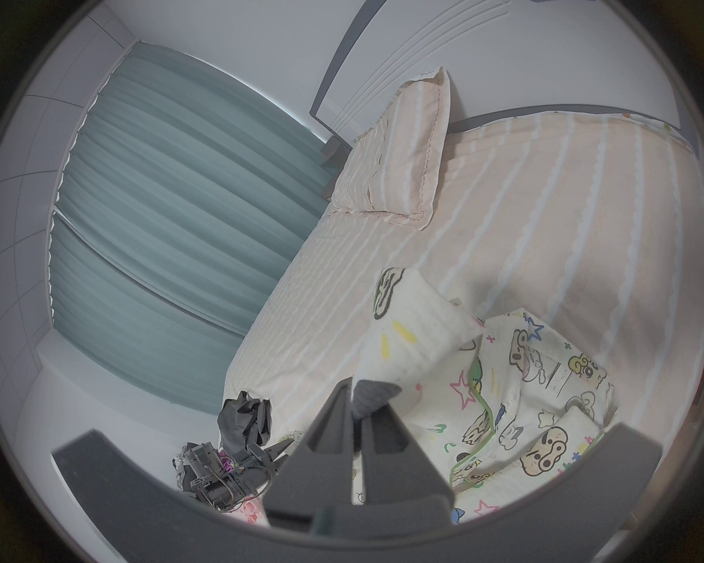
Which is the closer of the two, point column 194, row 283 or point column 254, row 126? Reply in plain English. In this photo, of point column 194, row 283 and point column 254, row 126, the one closer to the camera is point column 254, row 126.
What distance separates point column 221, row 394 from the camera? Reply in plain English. Point column 221, row 394 has a depth from the camera of 1.749 m.
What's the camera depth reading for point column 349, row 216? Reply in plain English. The scene depth at point column 349, row 216 is 0.757 m.
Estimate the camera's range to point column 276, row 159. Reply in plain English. The z-distance from the camera to point column 276, row 159 is 1.207 m.
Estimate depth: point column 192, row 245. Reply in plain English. From the viewpoint of this photo, point column 192, row 245 is 1.188 m away.
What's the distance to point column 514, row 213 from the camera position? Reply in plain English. Along the camera's viewing axis, point column 514, row 213 is 0.238 m out.
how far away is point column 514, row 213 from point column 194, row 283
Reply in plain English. Taking depth into account, point column 194, row 283 and point column 514, row 213 are 1.887 m apart.
